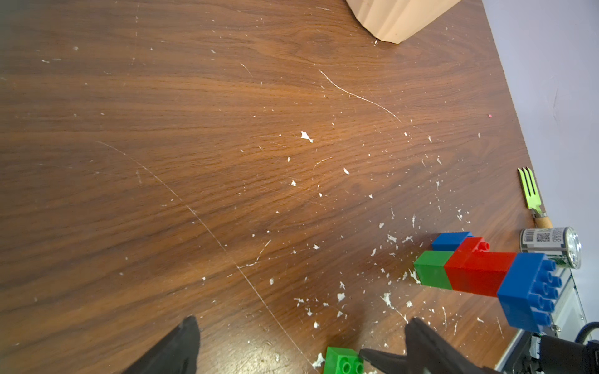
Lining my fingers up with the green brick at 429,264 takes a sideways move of 16.3 cm right.
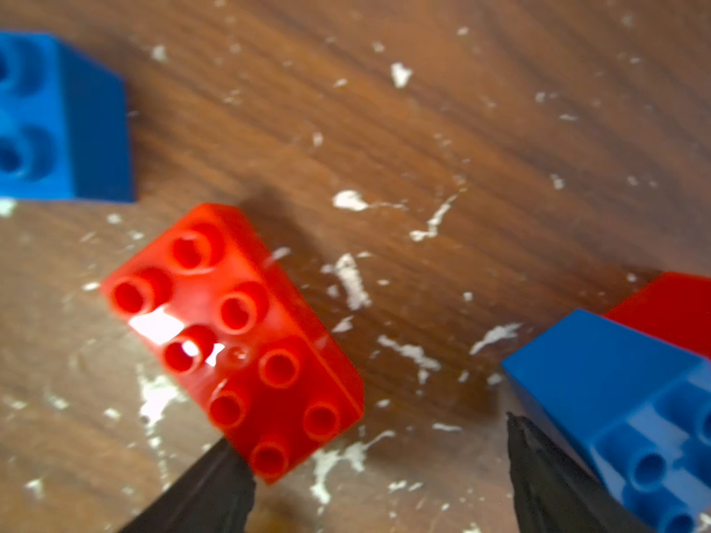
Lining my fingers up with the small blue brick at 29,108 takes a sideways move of 7.2 cm left.
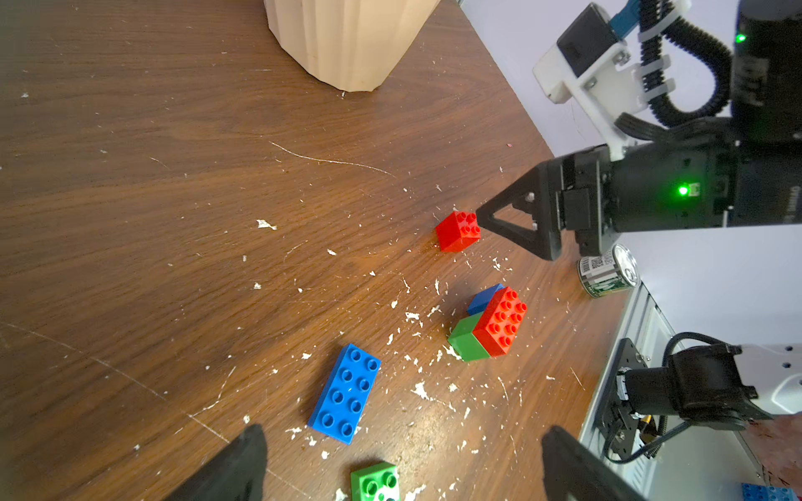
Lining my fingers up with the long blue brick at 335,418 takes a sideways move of 4.8 cm left.
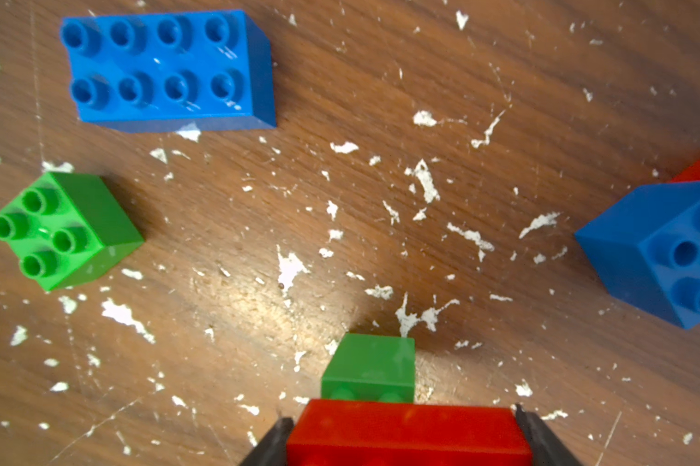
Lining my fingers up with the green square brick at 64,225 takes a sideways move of 12.6 cm left.
